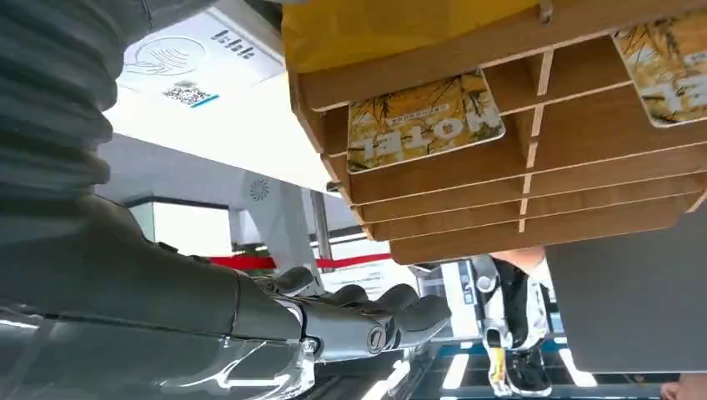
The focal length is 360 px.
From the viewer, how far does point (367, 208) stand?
0.238 metres

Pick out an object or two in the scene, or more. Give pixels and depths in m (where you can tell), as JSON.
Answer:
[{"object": "QR code", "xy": [188, 94], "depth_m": 0.208}, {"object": "yellow card", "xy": [425, 122]}]

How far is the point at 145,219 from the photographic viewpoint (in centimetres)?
312.8

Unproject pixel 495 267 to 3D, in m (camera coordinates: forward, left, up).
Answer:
(1.844, -0.727, -0.334)

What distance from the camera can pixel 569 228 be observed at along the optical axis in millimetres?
249

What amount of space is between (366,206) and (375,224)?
24 millimetres

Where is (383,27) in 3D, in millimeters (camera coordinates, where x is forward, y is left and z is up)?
(147, -12, 72)

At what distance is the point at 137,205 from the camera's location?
3.212m

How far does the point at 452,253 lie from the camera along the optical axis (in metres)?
0.269

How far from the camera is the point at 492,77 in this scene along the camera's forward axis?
16.2 centimetres

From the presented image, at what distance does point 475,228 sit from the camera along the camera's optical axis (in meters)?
0.265

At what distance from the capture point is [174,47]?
0.545ft

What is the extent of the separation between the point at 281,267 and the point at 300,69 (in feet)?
4.492
